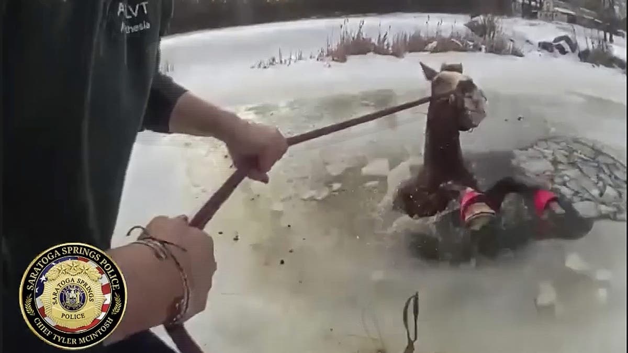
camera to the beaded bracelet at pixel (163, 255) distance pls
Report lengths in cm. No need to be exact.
It's 62 centimetres away.

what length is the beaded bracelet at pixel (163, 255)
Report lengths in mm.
It's about 75 millimetres long.

